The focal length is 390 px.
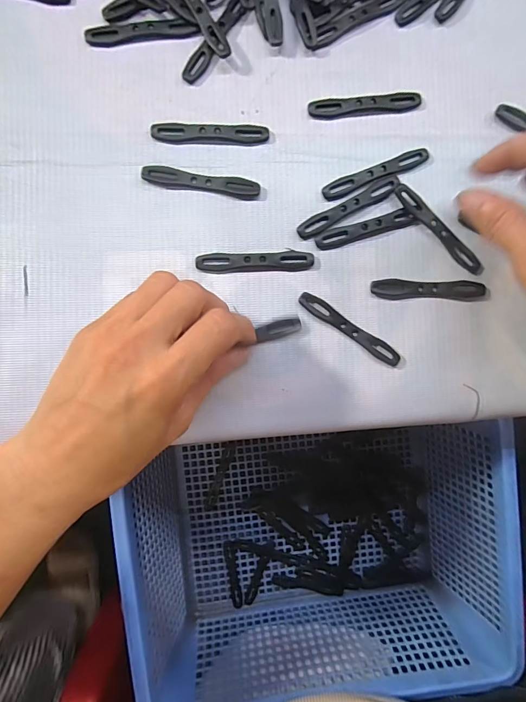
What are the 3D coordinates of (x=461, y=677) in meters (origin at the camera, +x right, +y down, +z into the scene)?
(0.160, 0.263, 0.311)

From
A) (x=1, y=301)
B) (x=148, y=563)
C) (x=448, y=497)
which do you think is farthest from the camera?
(x=448, y=497)

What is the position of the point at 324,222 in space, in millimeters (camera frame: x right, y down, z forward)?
(37, -77, 229)

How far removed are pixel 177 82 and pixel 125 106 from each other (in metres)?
0.034

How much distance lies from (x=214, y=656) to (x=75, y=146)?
41.2cm

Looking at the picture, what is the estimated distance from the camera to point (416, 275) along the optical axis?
23.5cm

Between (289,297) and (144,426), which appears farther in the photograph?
(289,297)

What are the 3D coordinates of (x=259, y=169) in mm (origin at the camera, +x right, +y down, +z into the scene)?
(-2, -108, 230)

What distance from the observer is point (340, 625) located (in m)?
0.357

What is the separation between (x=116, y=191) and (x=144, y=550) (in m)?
0.264

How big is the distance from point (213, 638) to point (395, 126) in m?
0.441

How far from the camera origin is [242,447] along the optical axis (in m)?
0.381

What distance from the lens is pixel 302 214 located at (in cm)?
23.2

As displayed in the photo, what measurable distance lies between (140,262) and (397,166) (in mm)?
164

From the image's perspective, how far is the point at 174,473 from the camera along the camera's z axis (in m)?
0.373

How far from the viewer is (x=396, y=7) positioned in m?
0.236

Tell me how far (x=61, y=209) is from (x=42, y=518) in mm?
167

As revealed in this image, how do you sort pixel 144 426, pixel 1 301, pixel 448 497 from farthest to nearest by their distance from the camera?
pixel 448 497, pixel 1 301, pixel 144 426

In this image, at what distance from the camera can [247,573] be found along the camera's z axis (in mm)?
386

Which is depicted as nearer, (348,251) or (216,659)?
(348,251)

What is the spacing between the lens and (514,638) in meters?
0.308

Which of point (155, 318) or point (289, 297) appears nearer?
point (155, 318)

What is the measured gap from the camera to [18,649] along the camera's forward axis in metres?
0.631
